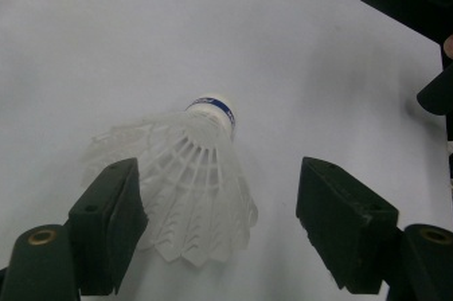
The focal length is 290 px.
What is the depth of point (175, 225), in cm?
13.0
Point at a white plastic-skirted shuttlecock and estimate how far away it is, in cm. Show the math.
Pixel: (199, 206)
Edges: (149, 118), (197, 265)
Span in the image = √((197 − 149)² + (265 − 118)²) = 155 px
True span ≈ 7.3 cm
Distance from the camera = focal length × true span / span in the image = 290 × 7.3 / 155 = 13.7 cm
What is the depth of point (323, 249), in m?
0.084
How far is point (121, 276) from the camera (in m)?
0.077
